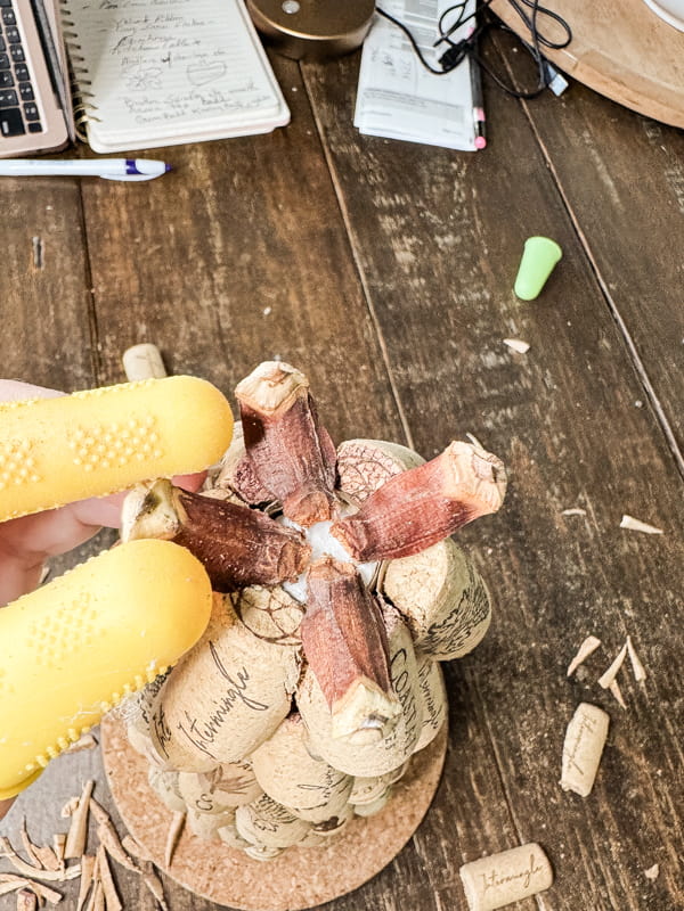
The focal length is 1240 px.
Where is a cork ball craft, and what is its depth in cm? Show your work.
Position in the image: (310, 622)
Edge pixels: (249, 854), (358, 441)
Size in pixels = √((358 − 249)² + (854 − 441)²) = 427 px
Physical size ≈ 11.3 cm
Depth = focal length × physical size / size in pixels = 1240 × 11.3 / 427 = 32.8 cm
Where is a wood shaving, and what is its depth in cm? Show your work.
Position in the image: (79, 825)
Edge pixels: (71, 859), (91, 779)
Size in pixels = √((91 − 71)² + (859 − 779)²) = 82 px
Physical size ≈ 2.8 cm
Depth = focal length × physical size / size in pixels = 1240 × 2.8 / 82 = 42.3 cm
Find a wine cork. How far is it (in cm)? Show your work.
Position in the image: (224, 696)
Edge pixels: (173, 766), (262, 641)
Size in pixels = √((262 − 173)² + (766 − 641)²) = 153 px
Physical size ≈ 4.1 cm
Depth = focal length × physical size / size in pixels = 1240 × 4.1 / 153 = 33.2 cm
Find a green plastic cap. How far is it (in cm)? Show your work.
Position in the image: (536, 267)
Edge pixels: (522, 300), (547, 237)
Size in pixels = √((547 − 522)² + (300 − 237)²) = 68 px
Physical size ≈ 2.8 cm
Depth = focal length × physical size / size in pixels = 1240 × 2.8 / 68 = 51.1 cm
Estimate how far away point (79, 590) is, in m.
0.291
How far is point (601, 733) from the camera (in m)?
0.441
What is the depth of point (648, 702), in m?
0.450
